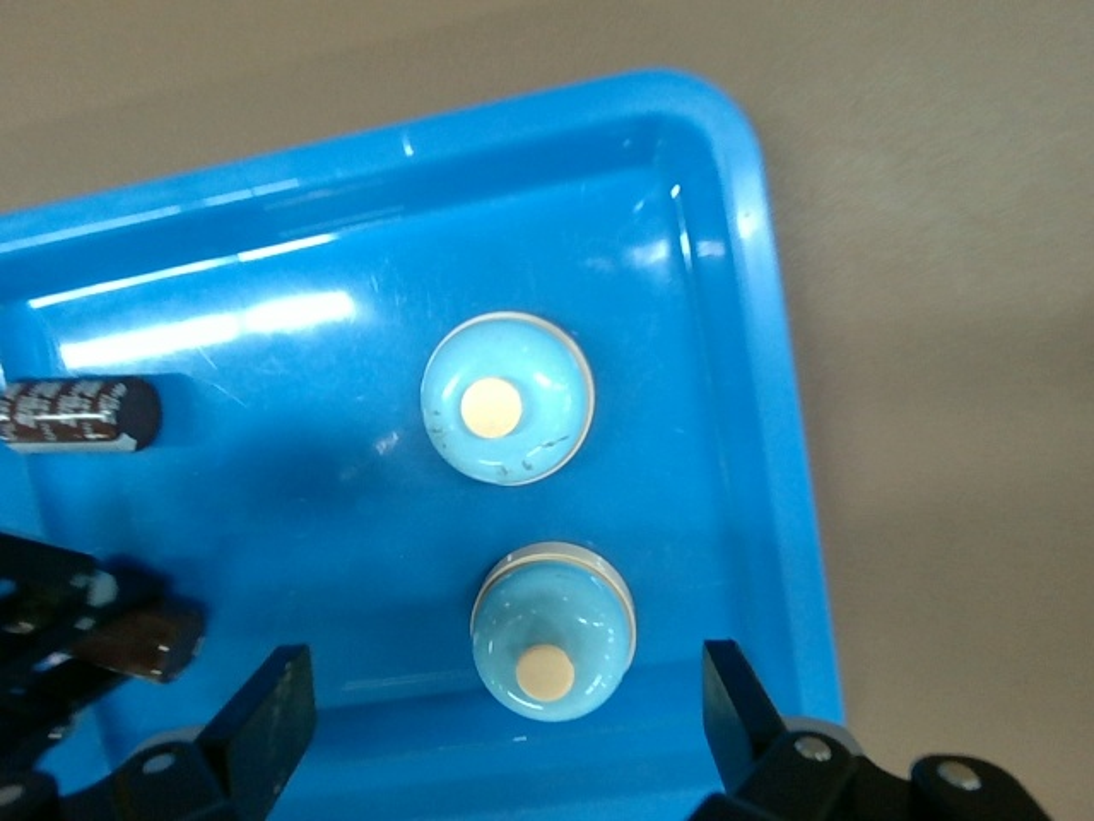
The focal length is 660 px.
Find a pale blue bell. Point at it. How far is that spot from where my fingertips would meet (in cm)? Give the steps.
Where the fingertips would meet: pixel (507, 654), depth ≈ 16.4 cm
Pale blue bell: pixel (551, 631), depth ≈ 22.7 cm
Ahead = object depth - fingertip depth = 22.7 - 16.4 = 6.3 cm
Right of the fingertips ≈ 1.1 cm
Down from the fingertips ≈ 1.5 cm
Distance = sqrt(ahead^2 + right^2 + down^2) = sqrt(6.3^2 + 1.1^2 + 1.5^2) = 6.6 cm
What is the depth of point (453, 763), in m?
0.269
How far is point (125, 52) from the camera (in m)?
0.255
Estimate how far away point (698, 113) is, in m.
0.211
